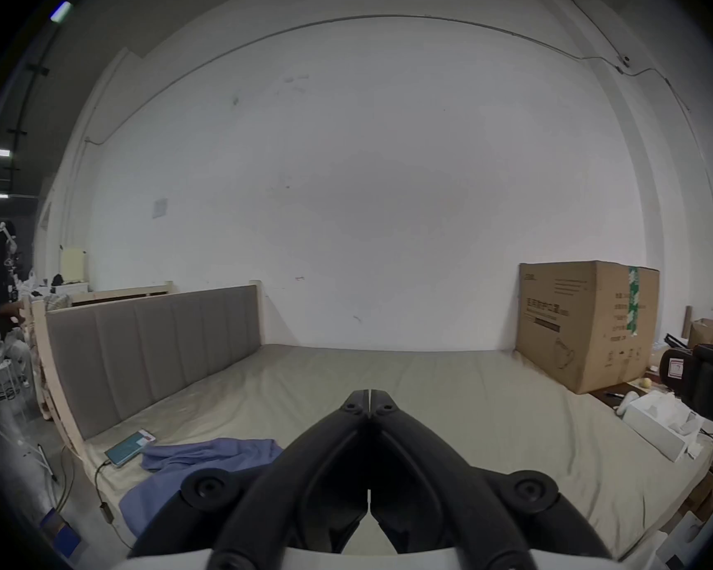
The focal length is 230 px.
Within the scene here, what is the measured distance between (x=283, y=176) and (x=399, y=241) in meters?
0.819

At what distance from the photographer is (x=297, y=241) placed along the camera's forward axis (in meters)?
1.317

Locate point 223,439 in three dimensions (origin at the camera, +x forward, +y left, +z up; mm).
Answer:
(444, 340, -383)

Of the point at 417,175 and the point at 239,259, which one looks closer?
the point at 417,175

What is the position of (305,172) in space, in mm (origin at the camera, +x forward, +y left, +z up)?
(1291, 312, 677)

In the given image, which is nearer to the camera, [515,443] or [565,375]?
[515,443]

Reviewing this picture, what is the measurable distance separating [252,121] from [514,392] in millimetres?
2176

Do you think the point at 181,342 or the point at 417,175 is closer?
the point at 181,342

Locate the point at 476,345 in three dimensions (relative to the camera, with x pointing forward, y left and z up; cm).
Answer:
(117.8, -67.5, -33.8)

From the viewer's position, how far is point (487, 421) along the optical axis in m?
0.528

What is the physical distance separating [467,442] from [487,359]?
0.668 m

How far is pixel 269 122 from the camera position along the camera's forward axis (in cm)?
131.5

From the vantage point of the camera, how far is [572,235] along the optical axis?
1026 mm

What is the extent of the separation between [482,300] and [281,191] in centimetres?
133.2

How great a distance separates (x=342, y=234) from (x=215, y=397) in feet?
3.268

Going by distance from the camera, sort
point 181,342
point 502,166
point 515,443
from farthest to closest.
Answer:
point 502,166, point 181,342, point 515,443

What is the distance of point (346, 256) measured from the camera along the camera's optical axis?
50.27 inches

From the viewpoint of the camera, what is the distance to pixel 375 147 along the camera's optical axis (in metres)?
1.219

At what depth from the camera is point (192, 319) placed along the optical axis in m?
0.786

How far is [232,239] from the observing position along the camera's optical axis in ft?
4.560

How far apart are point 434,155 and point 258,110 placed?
4.278ft

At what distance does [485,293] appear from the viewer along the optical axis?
116.2cm

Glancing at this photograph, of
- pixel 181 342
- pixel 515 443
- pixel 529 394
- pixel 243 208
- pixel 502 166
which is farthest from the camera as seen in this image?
pixel 243 208
